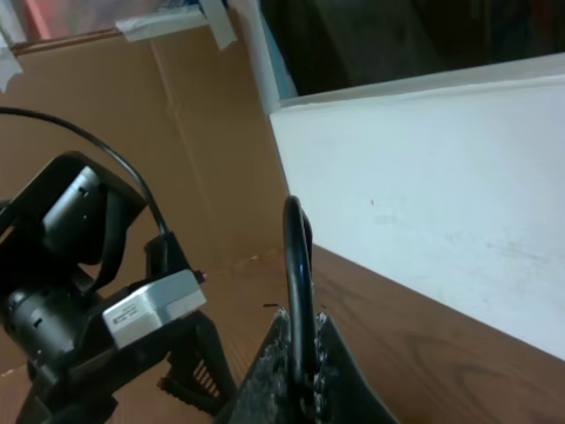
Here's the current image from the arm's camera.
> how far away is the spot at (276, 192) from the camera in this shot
Approx. 1.023 m.
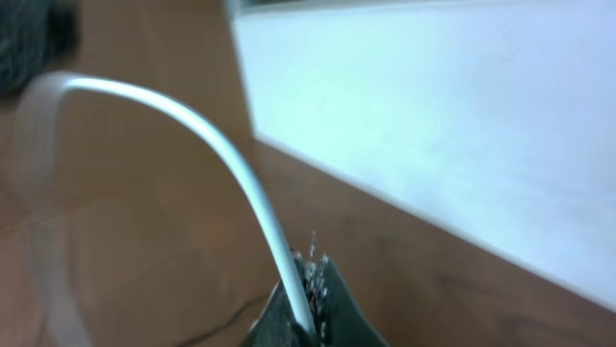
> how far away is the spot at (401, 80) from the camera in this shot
Approx. 0.497 m.
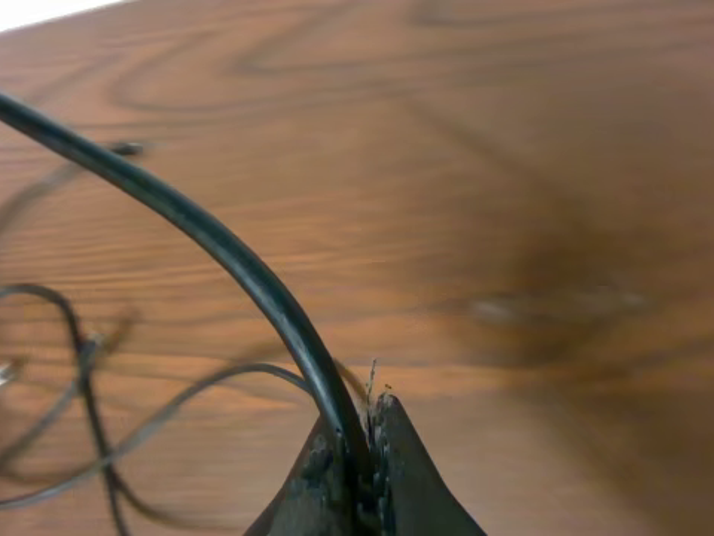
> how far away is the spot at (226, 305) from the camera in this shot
Approx. 0.289 m.
